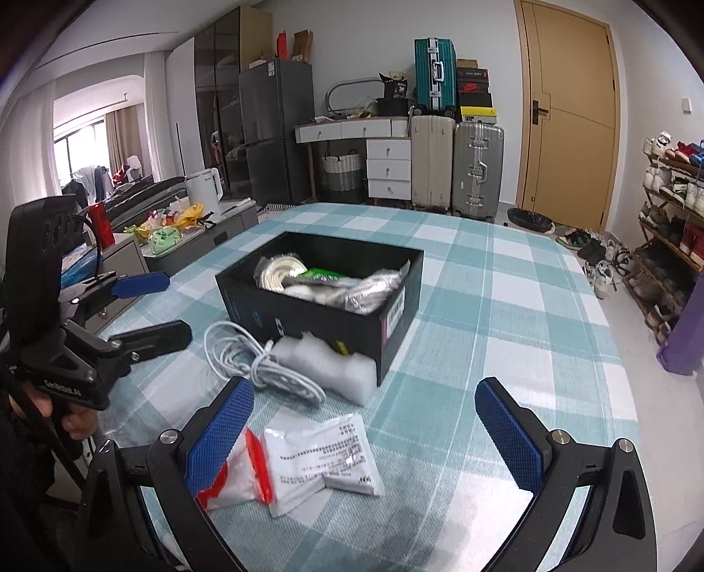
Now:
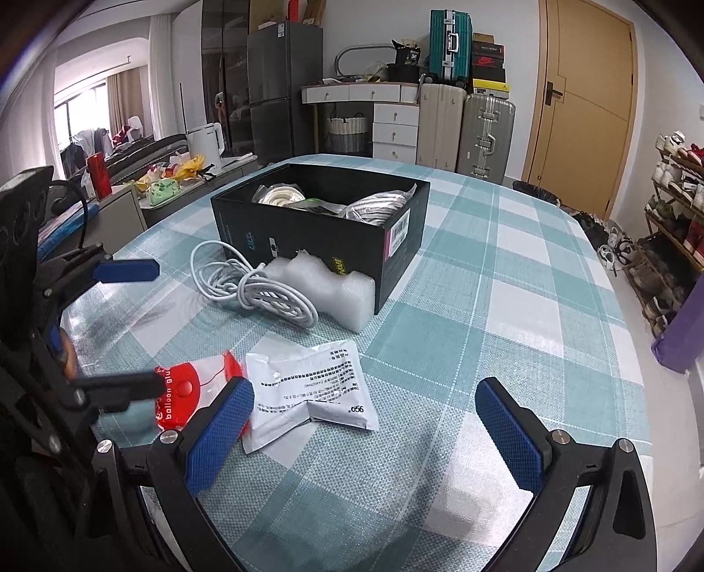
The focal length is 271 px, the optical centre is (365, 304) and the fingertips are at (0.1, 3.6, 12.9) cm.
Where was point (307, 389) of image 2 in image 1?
[321, 461]
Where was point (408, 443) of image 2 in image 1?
[410, 502]
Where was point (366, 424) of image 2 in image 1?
[374, 491]
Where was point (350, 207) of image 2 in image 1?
[348, 293]
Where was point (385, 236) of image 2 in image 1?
[382, 324]
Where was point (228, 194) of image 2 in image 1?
[232, 272]
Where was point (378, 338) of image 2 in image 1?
[381, 410]
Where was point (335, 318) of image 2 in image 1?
[342, 394]
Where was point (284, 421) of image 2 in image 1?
[304, 491]
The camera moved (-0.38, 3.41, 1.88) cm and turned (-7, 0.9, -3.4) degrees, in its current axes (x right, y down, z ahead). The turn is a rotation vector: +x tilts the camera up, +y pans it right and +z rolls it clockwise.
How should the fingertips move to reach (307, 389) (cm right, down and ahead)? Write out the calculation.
Same point in image 1: (321, 461)
Lens distortion: too large to triangulate
Depth by eye ≈ 15.1 cm
Right of the camera ≈ -3.4 cm
Down from the camera ≈ 5.0 cm
From the fingertips = (right, down, depth) − fingertips = (-3.4, 5.0, 15.1) − (0.1, 3.6, 12.9) = (-3.5, 1.4, 2.2) cm
Between the fingers? no
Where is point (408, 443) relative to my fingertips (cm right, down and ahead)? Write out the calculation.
Same point in image 1: (410, 502)
Lens distortion: too large to triangulate
Depth by eye ≈ 13.4 cm
Right of the camera ≈ 2.4 cm
Down from the camera ≈ 7.6 cm
From the fingertips = (right, down, depth) − fingertips = (2.4, 7.6, 13.4) − (0.1, 3.6, 12.9) = (2.3, 4.0, 0.5) cm
Between the fingers? no
